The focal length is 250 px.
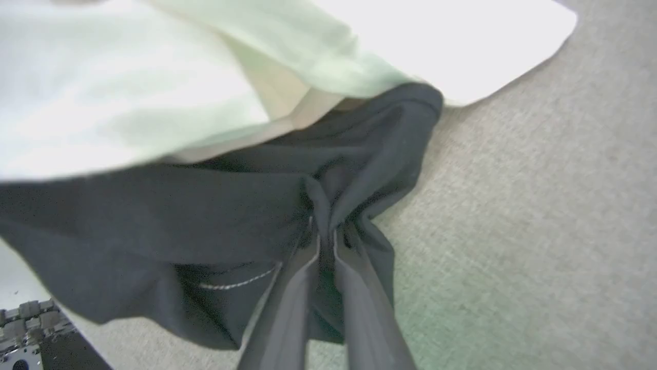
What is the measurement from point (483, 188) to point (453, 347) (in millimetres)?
67

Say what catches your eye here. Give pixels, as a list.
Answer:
- black cloth (246, 205)

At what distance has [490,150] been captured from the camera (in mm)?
113

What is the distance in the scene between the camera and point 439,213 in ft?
0.355

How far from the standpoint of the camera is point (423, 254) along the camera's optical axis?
4.17 inches

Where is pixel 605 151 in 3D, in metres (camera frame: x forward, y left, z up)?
(0.111, -0.130, 0.015)

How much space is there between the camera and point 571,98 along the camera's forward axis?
118mm

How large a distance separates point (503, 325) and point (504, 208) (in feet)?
0.155

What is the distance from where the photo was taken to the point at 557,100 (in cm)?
11.8

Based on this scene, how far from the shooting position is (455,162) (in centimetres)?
11.2

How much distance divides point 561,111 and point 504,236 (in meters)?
0.069

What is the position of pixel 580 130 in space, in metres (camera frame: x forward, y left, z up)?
(0.114, -0.120, 0.025)

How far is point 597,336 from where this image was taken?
0.096 meters

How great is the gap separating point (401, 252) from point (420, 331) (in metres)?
0.032

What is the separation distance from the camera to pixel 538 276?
0.332 feet
